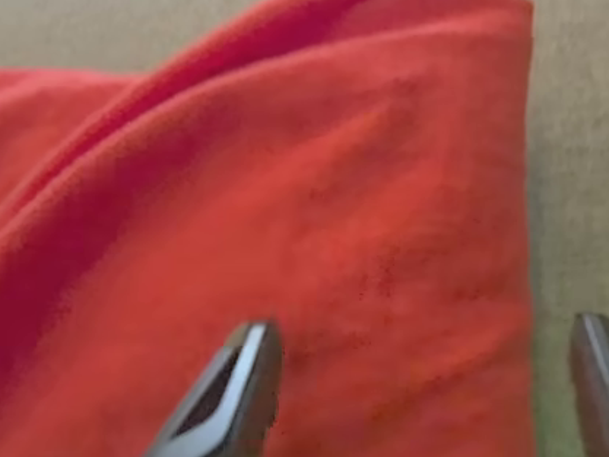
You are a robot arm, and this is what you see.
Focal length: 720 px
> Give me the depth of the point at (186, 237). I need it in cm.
Approximately 12.6cm.
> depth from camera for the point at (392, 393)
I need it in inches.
I'd say 4.4in.
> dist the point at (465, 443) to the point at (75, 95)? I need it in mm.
Roughly 111mm.
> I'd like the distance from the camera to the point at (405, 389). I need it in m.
Roughly 0.111m from the viewpoint.
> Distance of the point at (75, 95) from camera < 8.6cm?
no
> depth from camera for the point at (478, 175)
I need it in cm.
Looks like 11.9cm.
